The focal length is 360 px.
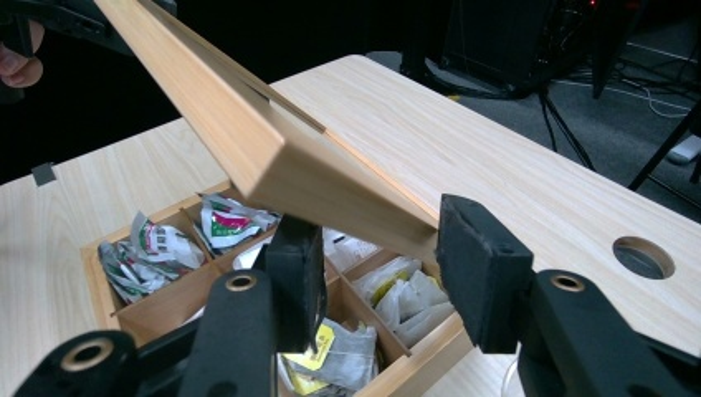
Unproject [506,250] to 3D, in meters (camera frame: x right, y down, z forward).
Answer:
(0.031, 0.010, 0.071)

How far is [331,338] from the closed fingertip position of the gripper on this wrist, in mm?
149

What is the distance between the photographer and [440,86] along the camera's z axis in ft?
5.85

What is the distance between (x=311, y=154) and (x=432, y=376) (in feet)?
0.76

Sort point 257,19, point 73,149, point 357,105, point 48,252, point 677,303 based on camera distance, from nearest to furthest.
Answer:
point 677,303, point 48,252, point 357,105, point 73,149, point 257,19

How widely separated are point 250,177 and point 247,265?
22.7 cm

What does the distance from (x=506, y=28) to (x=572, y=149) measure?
589 mm

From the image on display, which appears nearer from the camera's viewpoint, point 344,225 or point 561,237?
point 344,225

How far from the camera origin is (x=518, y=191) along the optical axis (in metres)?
0.41

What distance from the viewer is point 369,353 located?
0.23 meters

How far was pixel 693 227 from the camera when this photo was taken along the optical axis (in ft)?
1.20

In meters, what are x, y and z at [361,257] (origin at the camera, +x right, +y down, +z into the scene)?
(0.009, 0.047, 0.285)

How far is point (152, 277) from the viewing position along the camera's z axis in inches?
10.52

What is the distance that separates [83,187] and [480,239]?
1.706 ft

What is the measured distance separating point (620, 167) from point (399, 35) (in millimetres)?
1108

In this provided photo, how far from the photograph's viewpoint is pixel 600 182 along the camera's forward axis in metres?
0.42

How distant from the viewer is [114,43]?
206 millimetres

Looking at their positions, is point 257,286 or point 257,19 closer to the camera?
point 257,286

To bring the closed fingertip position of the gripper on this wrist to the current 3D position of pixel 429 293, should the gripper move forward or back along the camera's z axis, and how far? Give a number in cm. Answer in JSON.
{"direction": "forward", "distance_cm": 15.4}

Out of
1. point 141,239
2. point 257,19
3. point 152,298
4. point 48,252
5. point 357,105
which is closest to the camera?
point 152,298

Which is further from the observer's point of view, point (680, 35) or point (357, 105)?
point (680, 35)

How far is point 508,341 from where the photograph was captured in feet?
0.25

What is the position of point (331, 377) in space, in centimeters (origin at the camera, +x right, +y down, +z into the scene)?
(-1.1, 11.3, 22.4)

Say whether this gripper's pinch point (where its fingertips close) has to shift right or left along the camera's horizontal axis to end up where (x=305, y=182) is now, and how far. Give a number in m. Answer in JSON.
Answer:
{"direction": "left", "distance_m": 0.017}

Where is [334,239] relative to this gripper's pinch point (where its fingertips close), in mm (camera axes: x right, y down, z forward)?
(-21, 26, 174)

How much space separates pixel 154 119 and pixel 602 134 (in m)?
1.72

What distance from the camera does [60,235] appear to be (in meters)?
0.39
